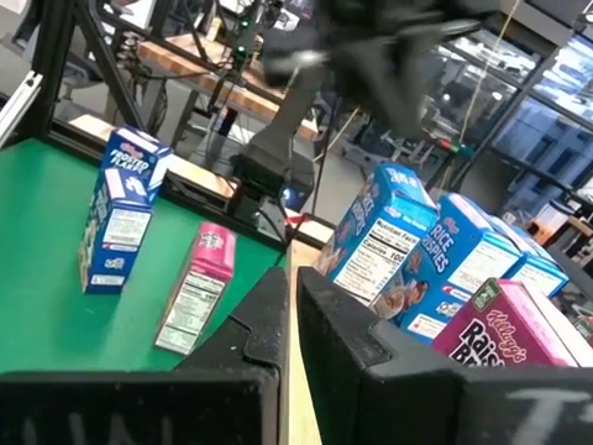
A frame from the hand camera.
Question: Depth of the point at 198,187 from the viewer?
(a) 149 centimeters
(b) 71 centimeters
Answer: b

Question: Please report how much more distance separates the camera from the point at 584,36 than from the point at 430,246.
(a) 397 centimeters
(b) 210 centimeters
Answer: a

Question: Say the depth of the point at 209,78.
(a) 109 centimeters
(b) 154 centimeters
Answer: b

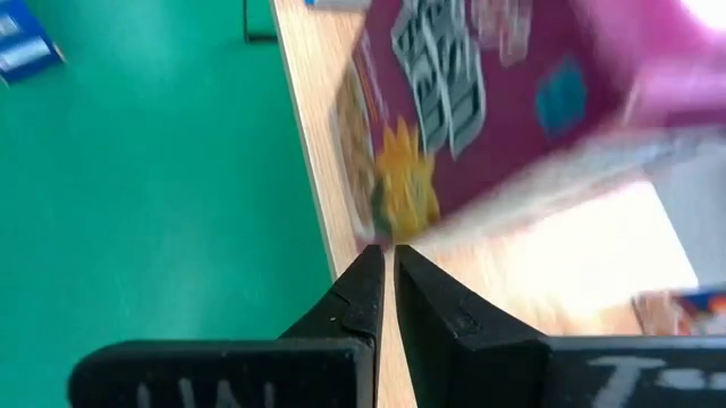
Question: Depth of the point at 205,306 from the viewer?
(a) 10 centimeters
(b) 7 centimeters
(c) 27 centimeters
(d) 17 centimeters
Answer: c

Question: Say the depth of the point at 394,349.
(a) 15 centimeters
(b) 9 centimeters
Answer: a

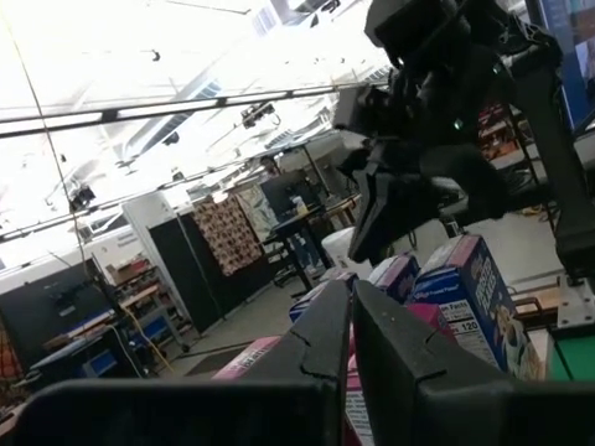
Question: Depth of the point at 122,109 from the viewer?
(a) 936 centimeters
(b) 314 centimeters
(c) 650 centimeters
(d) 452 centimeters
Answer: b

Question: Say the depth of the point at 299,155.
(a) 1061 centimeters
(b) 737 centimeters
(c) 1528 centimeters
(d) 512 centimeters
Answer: d

